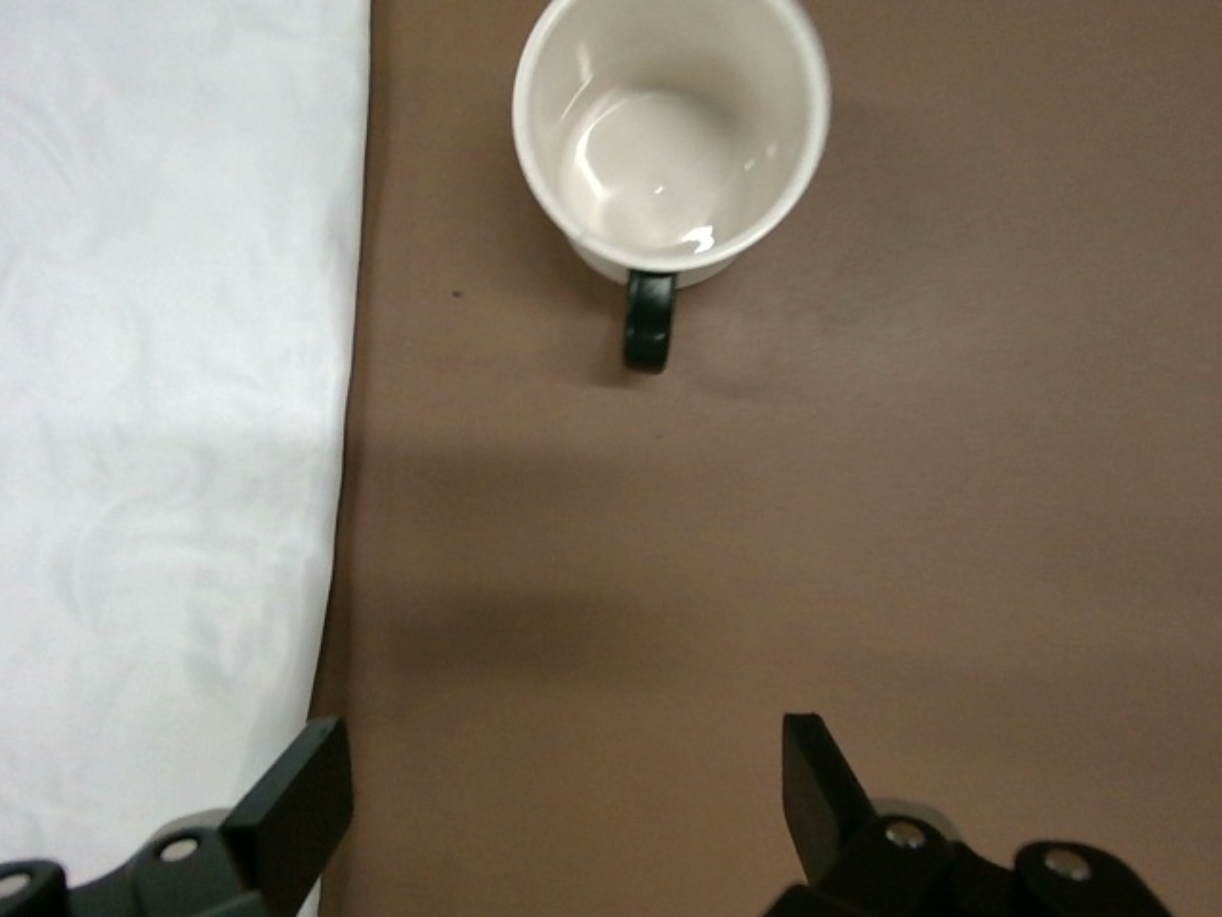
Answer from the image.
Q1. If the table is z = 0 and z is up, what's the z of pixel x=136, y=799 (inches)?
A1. Approximately 0.6 in.

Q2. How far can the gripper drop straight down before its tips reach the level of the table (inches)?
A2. Approximately 6.1 in.

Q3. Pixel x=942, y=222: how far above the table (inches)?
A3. Approximately 0.0 in.

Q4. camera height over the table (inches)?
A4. Approximately 12.3 in.

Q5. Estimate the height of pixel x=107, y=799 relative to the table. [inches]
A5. Approximately 0.6 in.

